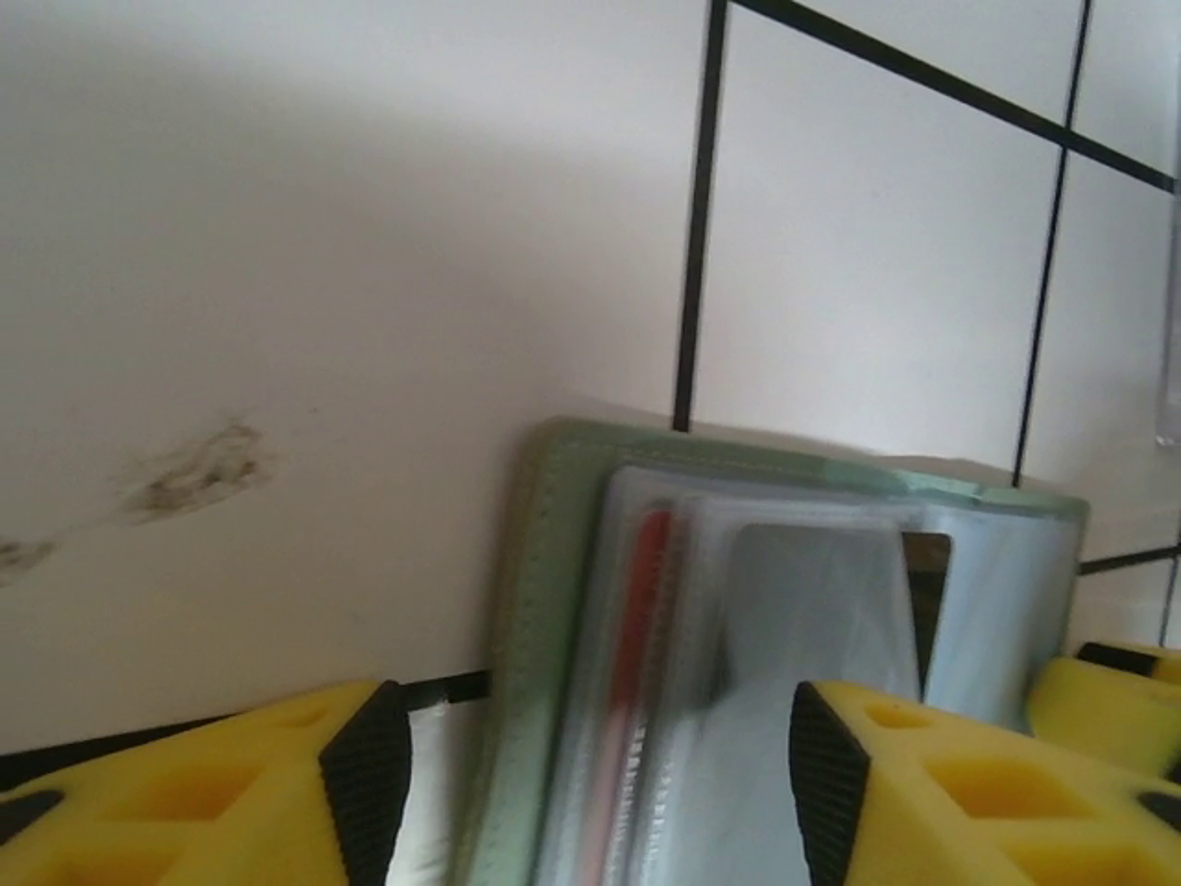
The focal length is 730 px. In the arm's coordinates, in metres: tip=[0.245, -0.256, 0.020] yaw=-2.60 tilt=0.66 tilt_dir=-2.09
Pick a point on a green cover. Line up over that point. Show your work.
Green cover: pixel (572, 460)
Going straight down, the gripper lands at: (550, 677)
Offset right in the picture ≈ 0.005 m
Offset up in the picture ≈ 0.031 m
Picture right, in the arm's axes = (cos(yaw), sin(yaw)) = (cos(-2.60), sin(-2.60)) = (-0.857, -0.516)
Picture up, in the arm's axes = (-sin(yaw), cos(yaw)) = (0.516, -0.857)
Move = offset right · picture right + offset up · picture up = 0.005 · (-0.857, -0.516) + 0.031 · (0.516, -0.857) = (0.012, -0.029) m
Target = tip + move = (0.245, -0.256) + (0.012, -0.029) = (0.257, -0.285) m
Distance to move = √(0.012² + (-0.029)²) = 0.031 m
Lined up already (within 0.02 m)? 0.031 ≥ 0.02, so no
